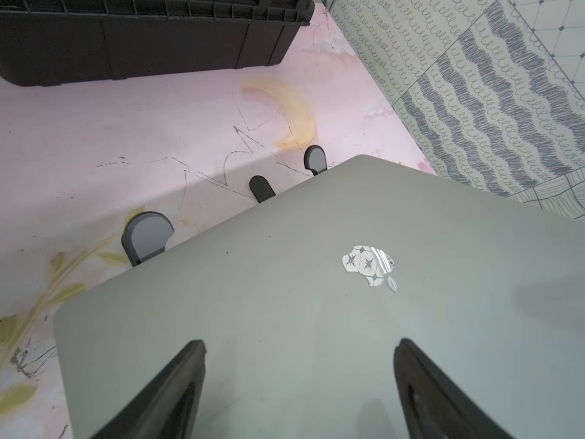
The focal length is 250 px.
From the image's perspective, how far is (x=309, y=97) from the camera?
0.493 m

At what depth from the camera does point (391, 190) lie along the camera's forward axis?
0.230 m

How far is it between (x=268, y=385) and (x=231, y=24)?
0.397m

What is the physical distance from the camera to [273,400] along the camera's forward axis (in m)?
0.102

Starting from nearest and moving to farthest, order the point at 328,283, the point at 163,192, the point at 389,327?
the point at 389,327, the point at 328,283, the point at 163,192

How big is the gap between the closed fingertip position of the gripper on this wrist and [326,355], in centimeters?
2.5

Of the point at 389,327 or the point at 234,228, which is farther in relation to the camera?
the point at 234,228

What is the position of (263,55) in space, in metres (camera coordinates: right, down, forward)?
(-0.051, -0.271, 0.431)

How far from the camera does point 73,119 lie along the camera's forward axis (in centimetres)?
29.1

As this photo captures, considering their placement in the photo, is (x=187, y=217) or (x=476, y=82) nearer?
(x=187, y=217)

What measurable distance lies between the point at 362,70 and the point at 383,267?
2.025ft

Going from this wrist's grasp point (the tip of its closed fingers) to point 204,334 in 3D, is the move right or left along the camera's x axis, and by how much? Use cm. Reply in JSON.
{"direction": "left", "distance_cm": 4.6}

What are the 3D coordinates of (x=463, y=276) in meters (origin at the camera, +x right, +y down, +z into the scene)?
(0.107, 0.033, 0.151)

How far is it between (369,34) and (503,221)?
679mm

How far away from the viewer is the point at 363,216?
0.200 metres

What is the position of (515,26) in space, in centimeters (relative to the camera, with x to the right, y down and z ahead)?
(43.8, -35.4, 45.9)

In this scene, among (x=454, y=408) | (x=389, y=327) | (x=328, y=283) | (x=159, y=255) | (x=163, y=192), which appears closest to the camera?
(x=454, y=408)

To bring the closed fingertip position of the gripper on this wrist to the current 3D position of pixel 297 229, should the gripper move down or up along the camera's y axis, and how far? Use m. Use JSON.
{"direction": "up", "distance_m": 0.041}

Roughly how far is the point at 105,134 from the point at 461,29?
0.700 metres

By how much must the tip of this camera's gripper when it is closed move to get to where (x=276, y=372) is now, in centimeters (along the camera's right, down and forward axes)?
(-1.0, 1.4, 1.3)

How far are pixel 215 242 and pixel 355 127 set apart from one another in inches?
17.67

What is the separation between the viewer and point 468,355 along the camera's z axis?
115 millimetres

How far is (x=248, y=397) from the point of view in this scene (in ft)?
0.338

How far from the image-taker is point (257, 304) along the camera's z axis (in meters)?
0.136

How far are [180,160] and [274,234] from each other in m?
0.218

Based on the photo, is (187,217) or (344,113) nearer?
(187,217)

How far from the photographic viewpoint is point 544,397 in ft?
0.354
